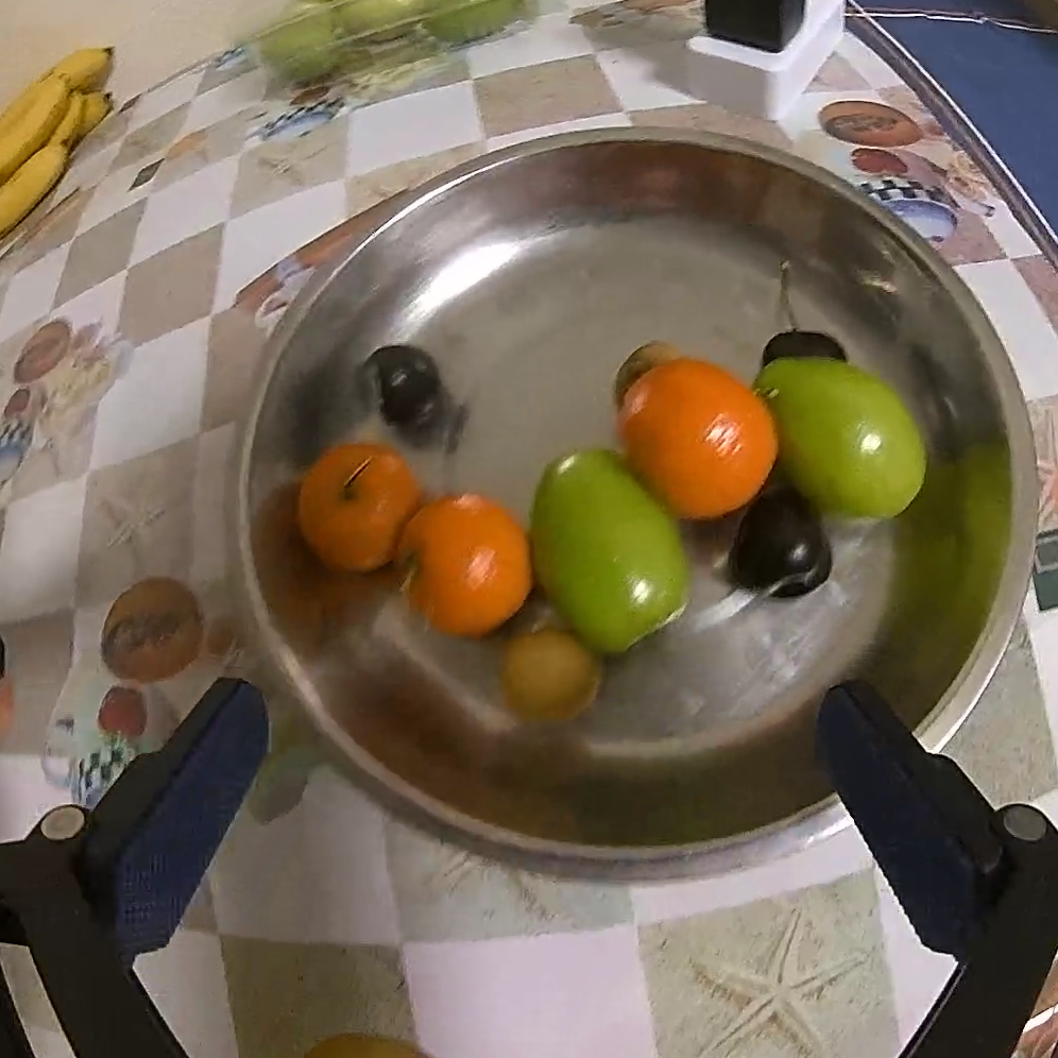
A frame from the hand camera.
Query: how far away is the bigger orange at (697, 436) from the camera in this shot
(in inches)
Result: 5.8 in
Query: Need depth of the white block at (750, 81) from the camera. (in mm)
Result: 235 mm
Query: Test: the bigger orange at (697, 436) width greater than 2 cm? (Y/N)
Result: Y
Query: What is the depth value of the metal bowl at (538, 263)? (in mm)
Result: 229 mm
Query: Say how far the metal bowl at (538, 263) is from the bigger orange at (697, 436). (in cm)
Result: 11.5 cm
